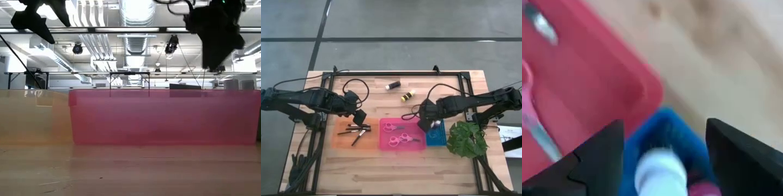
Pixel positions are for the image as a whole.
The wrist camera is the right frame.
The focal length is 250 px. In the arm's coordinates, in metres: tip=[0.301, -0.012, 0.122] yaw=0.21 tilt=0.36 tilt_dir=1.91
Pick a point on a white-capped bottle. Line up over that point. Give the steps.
White-capped bottle: pixel (658, 183)
Going straight down, the gripper lands at: (666, 116)
Offset right in the image: about -0.005 m
Offset up in the image: about -0.031 m
Image right, in the arm's axes = (cos(yaw), sin(yaw)) = (cos(0.21), sin(0.21)) = (0.978, 0.208)
Image up, in the arm's axes = (-sin(yaw), cos(yaw)) = (-0.208, 0.978)
Move = offset right * image right + offset up * image up = -0.005 * (0.978, 0.208) + (-0.031) * (-0.208, 0.978) = (0.002, -0.031) m
Target = tip + move = (0.301, -0.012) + (0.002, -0.031) = (0.303, -0.043) m
Length of the move = sqrt(0.002^2 + (-0.031)^2) = 0.031 m
Already lined up (within 0.02 m)? 0.031 >= 0.02, so no
